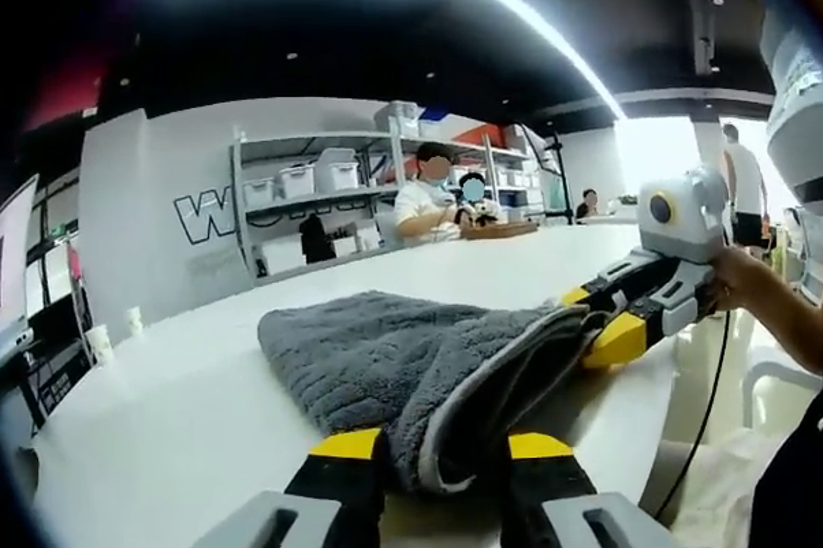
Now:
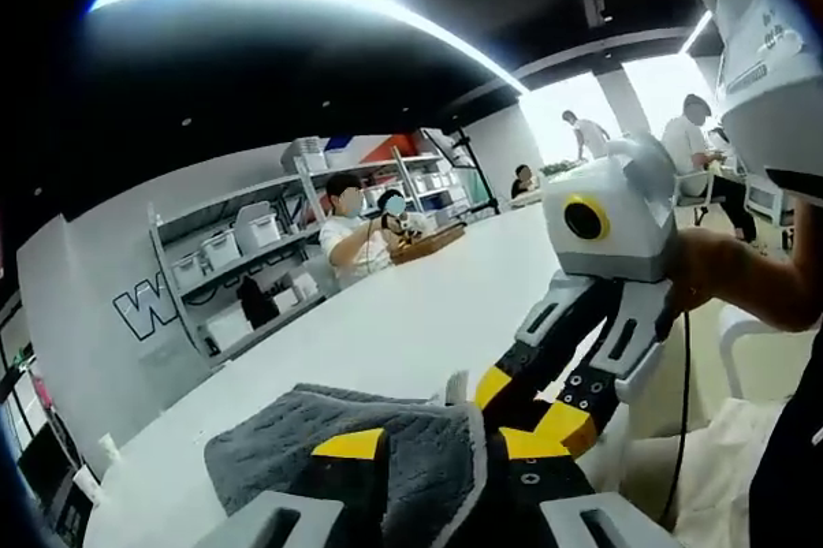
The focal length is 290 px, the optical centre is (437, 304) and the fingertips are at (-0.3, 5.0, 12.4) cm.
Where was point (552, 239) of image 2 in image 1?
[639, 220]
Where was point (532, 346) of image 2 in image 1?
[608, 281]
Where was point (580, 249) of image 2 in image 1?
[654, 230]
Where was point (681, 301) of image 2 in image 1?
[716, 290]
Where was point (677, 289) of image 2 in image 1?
[715, 275]
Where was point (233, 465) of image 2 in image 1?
[295, 330]
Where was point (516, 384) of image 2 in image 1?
[591, 300]
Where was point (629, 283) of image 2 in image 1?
[683, 262]
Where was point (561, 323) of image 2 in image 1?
[631, 274]
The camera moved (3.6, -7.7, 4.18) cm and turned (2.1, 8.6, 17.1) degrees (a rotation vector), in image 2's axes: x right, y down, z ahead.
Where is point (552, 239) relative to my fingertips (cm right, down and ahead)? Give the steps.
In image 1: (639, 220)
Lens distortion: too large to triangulate
Depth by eye ≈ 16.7 cm
Right of the camera ≈ 7.2 cm
Down from the camera ≈ -4.0 cm
Offset = (right, down, depth) - fingertips = (7.2, -4.0, 16.7) - (-0.3, 5.0, 12.4) = (7.5, -9.0, 4.3) cm
Between the fingers? no
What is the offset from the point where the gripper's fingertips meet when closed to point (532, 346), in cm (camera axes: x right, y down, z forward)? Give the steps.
In image 1: (608, 281)
Lens distortion: too large to triangulate
Depth by eye ≈ 16.2 cm
Right of the camera ≈ 5.6 cm
Down from the camera ≈ 2.4 cm
Offset = (right, down, depth) - fingertips = (5.6, 2.4, 16.2) - (-0.3, 5.0, 12.4) = (5.9, -2.6, 3.8) cm
Between the fingers? no
